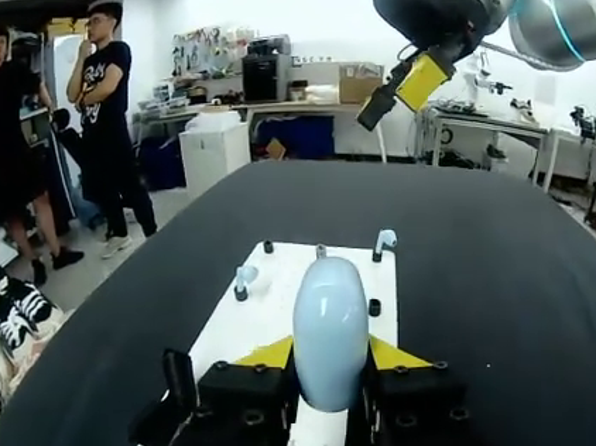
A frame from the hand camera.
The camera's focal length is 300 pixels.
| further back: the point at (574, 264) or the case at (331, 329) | the point at (574, 264) |
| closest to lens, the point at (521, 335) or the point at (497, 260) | the point at (521, 335) |
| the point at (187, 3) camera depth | 272cm |
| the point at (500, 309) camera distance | 23cm |
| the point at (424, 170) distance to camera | 60cm |
